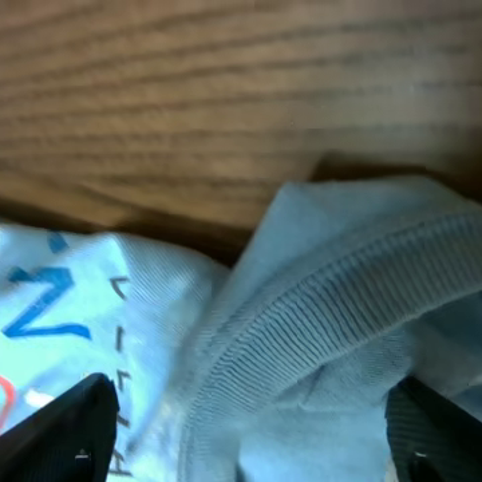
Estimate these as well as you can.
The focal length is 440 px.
### Relative to the gripper, how far over to the left or right is the grey garment at (386, 287)?
2.7cm right.

### Let me know the depth of the grey garment at (386, 287).
8.4cm.

### What vertical correction in the tool frame aligns the tool tip with the grey garment at (386, 287)?
2.8cm up.

